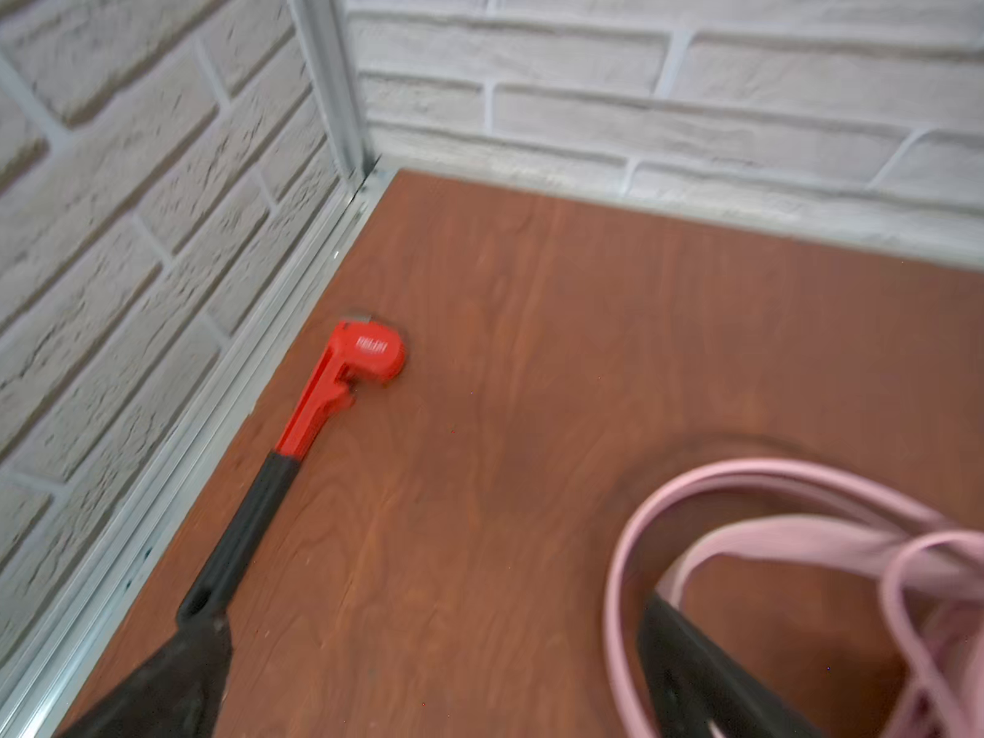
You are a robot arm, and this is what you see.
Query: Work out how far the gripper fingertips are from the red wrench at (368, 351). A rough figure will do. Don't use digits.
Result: Twenty-three centimetres
